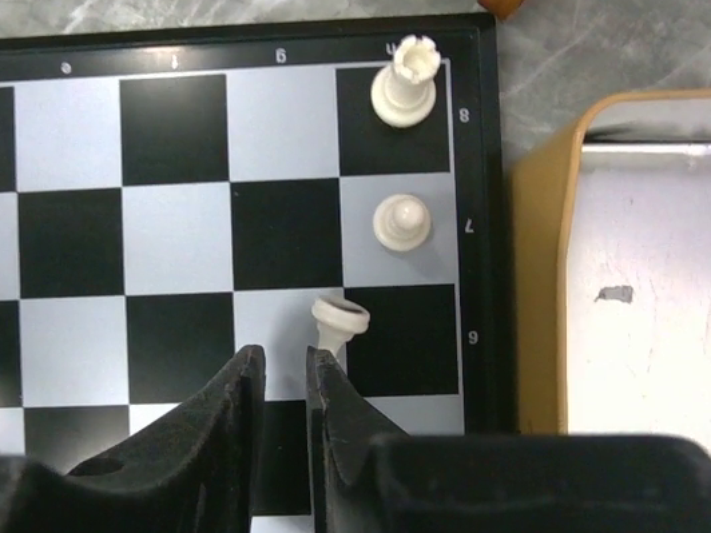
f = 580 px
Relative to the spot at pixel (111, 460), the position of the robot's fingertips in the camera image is higher.
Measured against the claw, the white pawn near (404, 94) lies right.
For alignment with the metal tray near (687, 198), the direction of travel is right.
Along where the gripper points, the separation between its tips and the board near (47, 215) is 4 centimeters.
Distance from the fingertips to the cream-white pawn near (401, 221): 5 centimeters.
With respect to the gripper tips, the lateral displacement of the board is 7 centimeters left.
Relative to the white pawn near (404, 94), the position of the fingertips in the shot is lower.
